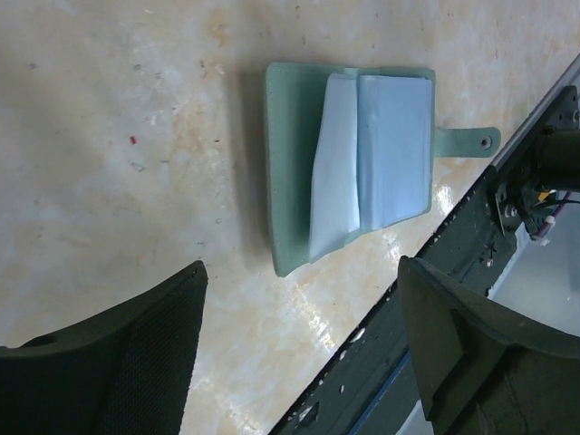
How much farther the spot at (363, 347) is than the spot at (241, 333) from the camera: 68 millimetres.
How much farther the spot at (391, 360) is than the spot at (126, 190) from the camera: 142 millimetres.
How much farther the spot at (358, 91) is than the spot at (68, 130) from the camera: 76 millimetres.
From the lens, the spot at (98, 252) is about 165 millimetres away.
